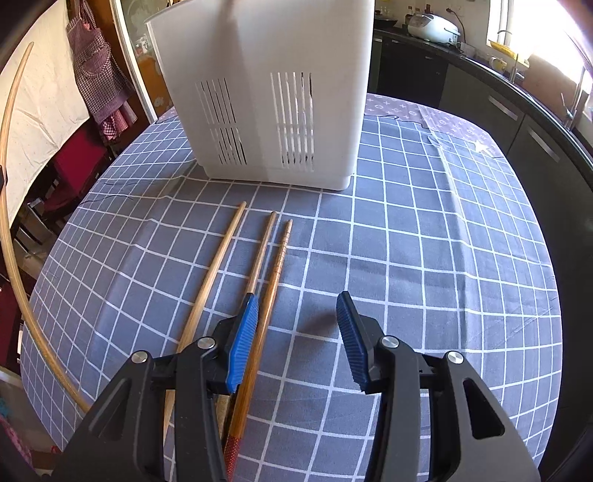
Is the spot at (434,141) set back farther from the camera than the spot at (154,145)? Yes or no?
no
how far away is the spot at (336,166) from the camera in this shot
Tell me briefly.
Roughly 15.5 centimetres.
Along the optical axis, what's the offset from the spot at (392,341) to the spot at (360,307)? Tell me briefly.
By about 5.4 centimetres.
How much distance separates the camera from the spot at (318,187)? Tell me briefly.
Estimated at 18.0 centimetres.
What is the Euclidean distance between the spot at (434,141) and the spot at (392,341)? Tell me briefly.
25.6 centimetres or so.
From this vantage point, how far off is the spot at (179,251)? Tell me briefly.
Looks like 15.7 centimetres.
